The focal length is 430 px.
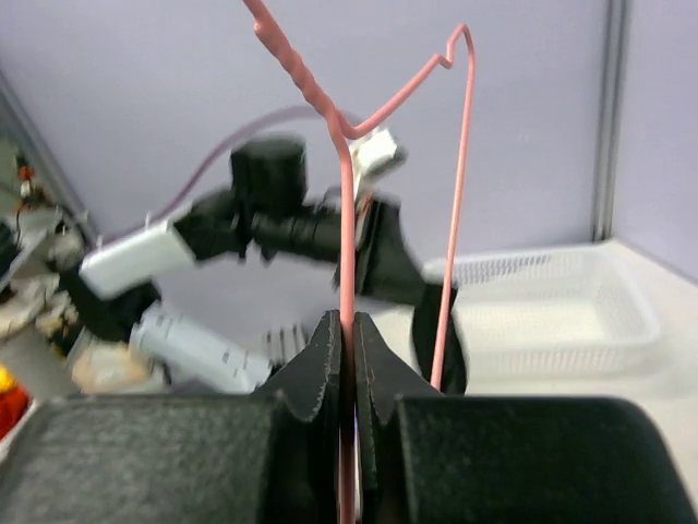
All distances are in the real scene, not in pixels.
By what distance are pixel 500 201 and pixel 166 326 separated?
69.4 centimetres

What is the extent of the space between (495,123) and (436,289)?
1.818ft

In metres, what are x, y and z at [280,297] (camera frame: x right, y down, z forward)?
(-0.155, 0.066, 0.914)

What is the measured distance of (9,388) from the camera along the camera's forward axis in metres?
1.015

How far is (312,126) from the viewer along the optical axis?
0.753m

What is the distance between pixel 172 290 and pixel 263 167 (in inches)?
21.96

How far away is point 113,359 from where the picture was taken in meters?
0.903

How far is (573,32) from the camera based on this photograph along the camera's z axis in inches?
30.25

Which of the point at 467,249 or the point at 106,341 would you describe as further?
the point at 467,249

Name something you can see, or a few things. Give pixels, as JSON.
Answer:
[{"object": "hanger", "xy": [348, 218]}]

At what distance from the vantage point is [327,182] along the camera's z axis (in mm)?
809

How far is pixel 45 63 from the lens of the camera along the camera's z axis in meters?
0.627

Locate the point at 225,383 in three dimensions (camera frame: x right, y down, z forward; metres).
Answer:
(-0.181, 0.166, 0.603)

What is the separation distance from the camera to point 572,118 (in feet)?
2.792

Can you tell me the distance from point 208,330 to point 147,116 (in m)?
0.441

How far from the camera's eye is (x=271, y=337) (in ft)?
3.083

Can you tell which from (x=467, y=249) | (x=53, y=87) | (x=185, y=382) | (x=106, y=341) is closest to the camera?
(x=106, y=341)
